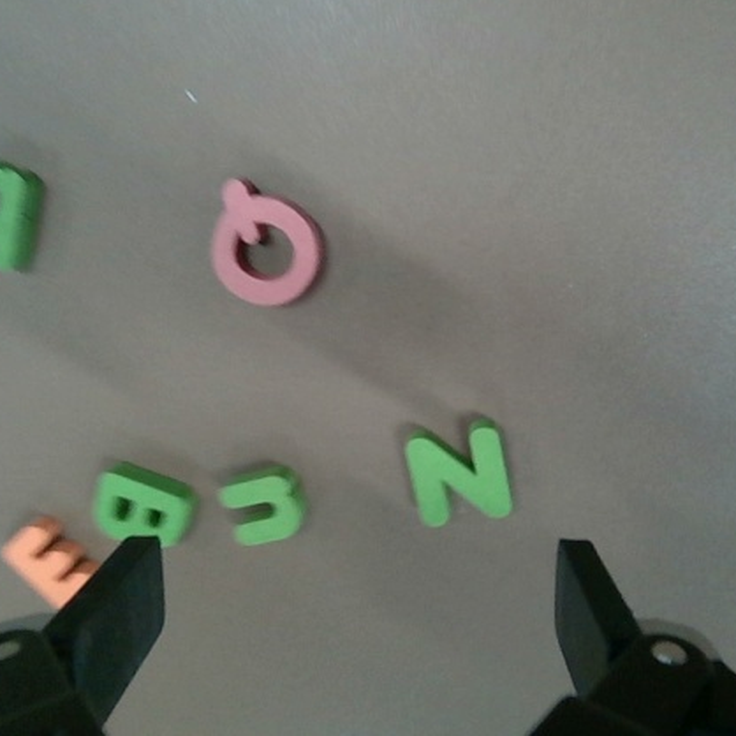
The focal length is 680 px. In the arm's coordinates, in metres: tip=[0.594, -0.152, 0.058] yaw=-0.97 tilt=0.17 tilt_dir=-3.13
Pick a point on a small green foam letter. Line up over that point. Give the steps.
Small green foam letter: pixel (437, 467)
Where the gripper would land: (389, 464)
Gap right in the picture ≈ 0.017 m
Gap up in the picture ≈ 0.002 m
Picture right, in the arm's axes = (cos(yaw), sin(yaw)) = (cos(-0.97), sin(-0.97)) = (0.565, -0.825)
Picture up, in the arm's axes = (-sin(yaw), cos(yaw)) = (0.825, 0.565)
Move = gap right * picture right + gap up * picture up = 0.017 * (0.565, -0.825) + 0.002 * (0.825, 0.565) = (0.011, -0.013) m
New position = tip + move = (0.594, -0.152) + (0.011, -0.013) = (0.605, -0.165) m
Distance to move = sqrt(0.011^2 + (-0.013)^2) = 0.017 m
Lined up already (within 0.02 m)? 0.017 < 0.02, so yes
